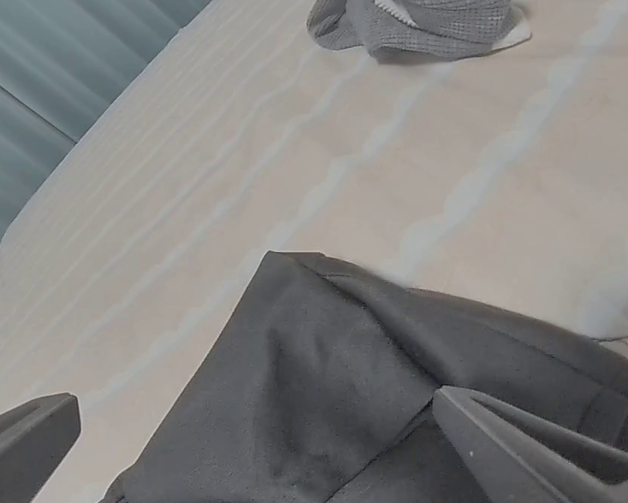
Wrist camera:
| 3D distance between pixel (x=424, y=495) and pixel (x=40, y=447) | 11.9 centimeters. |
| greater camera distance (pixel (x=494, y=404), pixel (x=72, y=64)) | Pixel (x=72, y=64). |
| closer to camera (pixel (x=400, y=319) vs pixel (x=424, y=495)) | Pixel (x=424, y=495). |
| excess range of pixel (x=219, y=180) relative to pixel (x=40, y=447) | 25.3 centimeters. |
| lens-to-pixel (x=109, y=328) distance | 30.4 centimeters. |
